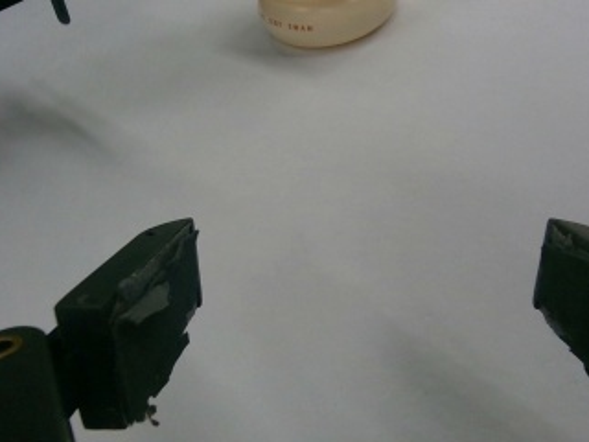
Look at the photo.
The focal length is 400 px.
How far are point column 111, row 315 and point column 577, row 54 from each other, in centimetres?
27.5 cm
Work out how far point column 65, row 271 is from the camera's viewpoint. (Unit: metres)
0.210 m
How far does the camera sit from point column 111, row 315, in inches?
2.6 in
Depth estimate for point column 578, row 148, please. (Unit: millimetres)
182 mm
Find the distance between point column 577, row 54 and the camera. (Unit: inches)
8.7 in
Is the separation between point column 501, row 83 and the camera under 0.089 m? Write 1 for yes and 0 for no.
0
